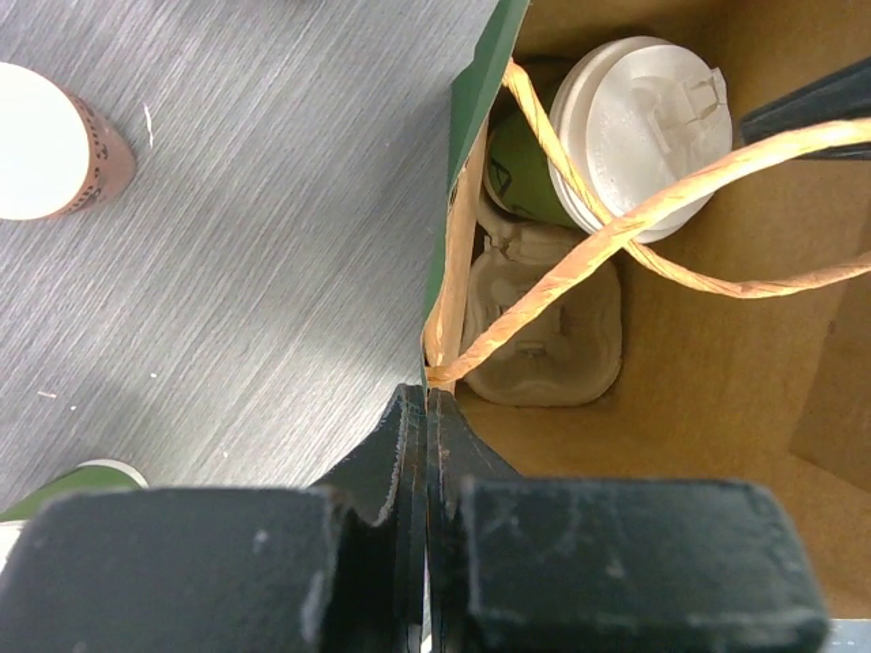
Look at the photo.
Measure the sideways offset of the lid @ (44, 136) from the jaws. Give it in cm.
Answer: Left 17.6 centimeters
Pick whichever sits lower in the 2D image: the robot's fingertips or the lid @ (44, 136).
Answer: The robot's fingertips
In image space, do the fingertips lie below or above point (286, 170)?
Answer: Below
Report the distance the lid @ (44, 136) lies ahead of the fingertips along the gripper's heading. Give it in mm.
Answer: 144 millimeters
